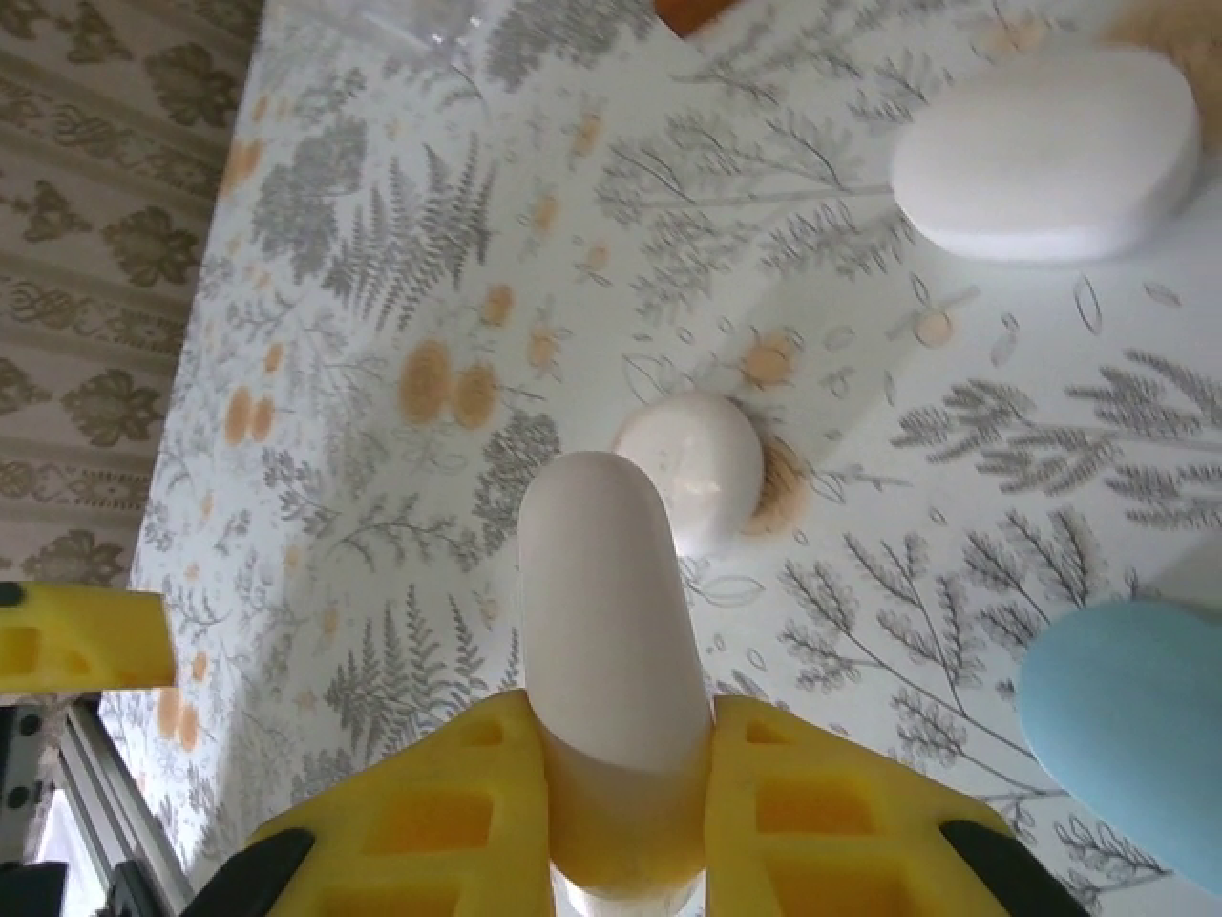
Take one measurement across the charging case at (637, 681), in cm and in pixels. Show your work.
Physical size ≈ 2.0 cm
Endpoints: (530, 698), (701, 671)
Size in the image = √((701 - 530)² + (698 - 671)²) = 173 px
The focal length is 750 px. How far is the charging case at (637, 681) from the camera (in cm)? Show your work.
Depth = focal length × physical size / size in the image = 750 × 2.0 / 173 = 8.7 cm
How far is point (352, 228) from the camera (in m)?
0.421
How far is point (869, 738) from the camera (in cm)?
18.7
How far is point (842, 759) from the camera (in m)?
0.074
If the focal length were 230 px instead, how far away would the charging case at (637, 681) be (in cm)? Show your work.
Depth = focal length × physical size / size in the image = 230 × 2.0 / 173 = 2.7 cm
